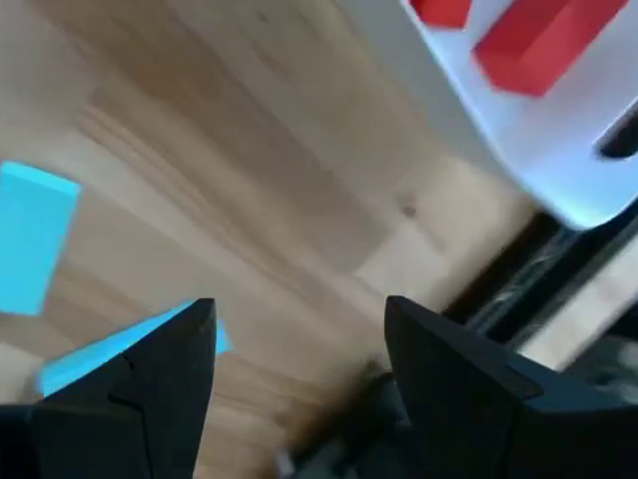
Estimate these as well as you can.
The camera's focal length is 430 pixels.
to reach the teal block at <33, 200> the gripper should move how much each direction in its frame
Answer:
left: 10 centimetres; up: 1 centimetre; forward: 7 centimetres
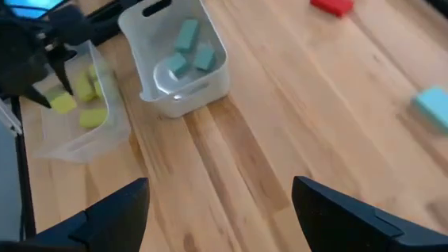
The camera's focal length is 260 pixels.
to reach the teal block at <189, 30> the gripper should move how much each direction in its frame
Answer:
left: 3 centimetres; up: 8 centimetres; forward: 41 centimetres
